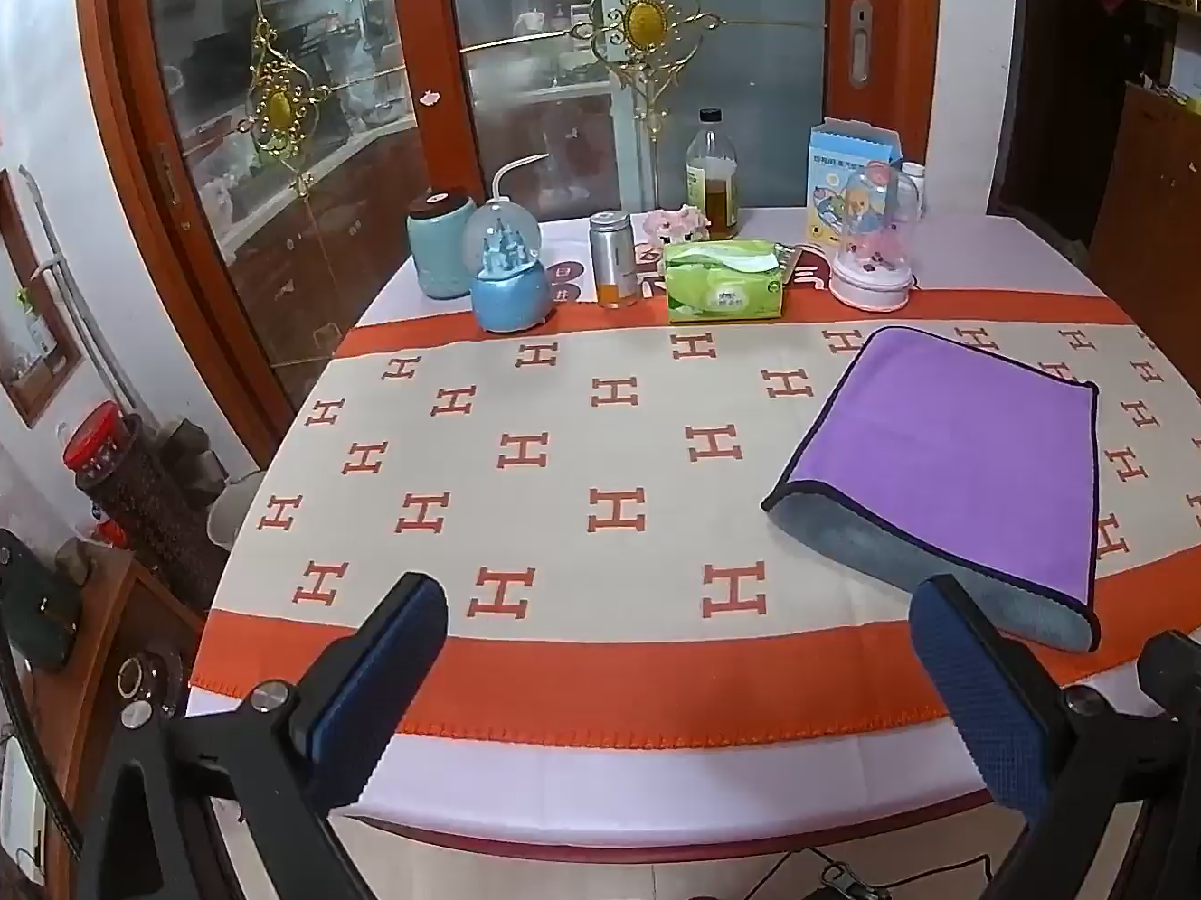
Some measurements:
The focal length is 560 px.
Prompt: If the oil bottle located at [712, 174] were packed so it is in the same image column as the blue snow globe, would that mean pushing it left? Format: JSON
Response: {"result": "yes"}

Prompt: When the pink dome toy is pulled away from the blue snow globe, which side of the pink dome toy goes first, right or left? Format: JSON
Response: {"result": "right"}

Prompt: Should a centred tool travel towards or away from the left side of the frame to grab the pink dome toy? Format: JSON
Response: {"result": "away from"}

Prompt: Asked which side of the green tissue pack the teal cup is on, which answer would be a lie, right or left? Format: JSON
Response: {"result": "right"}

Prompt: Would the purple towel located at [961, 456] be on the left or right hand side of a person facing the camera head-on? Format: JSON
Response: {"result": "left"}

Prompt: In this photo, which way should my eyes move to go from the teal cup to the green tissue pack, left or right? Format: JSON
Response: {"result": "right"}

